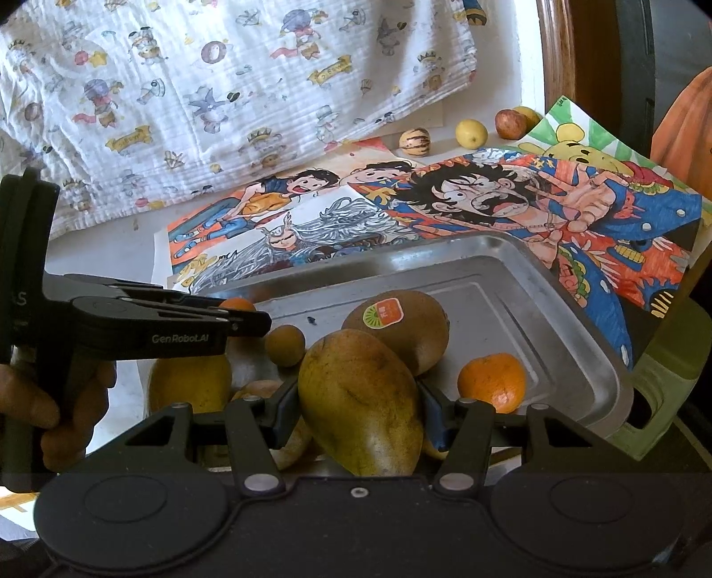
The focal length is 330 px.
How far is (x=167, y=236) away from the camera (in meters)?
0.435

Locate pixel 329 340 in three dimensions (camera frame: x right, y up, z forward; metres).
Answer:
(-0.012, -0.013, 0.128)

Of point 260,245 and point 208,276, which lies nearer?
point 208,276

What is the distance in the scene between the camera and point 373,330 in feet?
0.566

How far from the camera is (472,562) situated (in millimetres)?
36

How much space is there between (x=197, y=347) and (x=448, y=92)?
0.577 metres

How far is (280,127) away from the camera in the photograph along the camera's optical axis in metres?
0.430

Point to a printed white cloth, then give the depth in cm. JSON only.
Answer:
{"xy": [223, 89], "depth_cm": 36.2}

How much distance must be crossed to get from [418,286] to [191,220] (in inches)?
15.00

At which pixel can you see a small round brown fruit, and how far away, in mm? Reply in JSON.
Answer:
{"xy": [285, 346], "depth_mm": 213}

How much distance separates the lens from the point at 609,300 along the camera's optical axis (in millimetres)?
207

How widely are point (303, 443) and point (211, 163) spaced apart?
1.392 ft

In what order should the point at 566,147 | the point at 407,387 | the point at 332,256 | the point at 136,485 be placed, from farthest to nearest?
the point at 566,147
the point at 332,256
the point at 407,387
the point at 136,485

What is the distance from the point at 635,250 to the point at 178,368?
394 mm

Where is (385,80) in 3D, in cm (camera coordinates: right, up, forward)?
(4.2, 37.0, 45.1)

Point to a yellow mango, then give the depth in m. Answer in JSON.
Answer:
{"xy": [192, 385], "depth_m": 0.172}

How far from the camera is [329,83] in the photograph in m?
0.412

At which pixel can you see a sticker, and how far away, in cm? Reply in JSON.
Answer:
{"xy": [383, 314], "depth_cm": 17.5}

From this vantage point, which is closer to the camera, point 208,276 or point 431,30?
point 208,276

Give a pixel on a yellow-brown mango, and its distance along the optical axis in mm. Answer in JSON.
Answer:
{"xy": [362, 403], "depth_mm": 111}

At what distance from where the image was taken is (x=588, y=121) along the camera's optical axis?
454 mm

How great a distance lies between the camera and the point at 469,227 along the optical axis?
0.319 metres
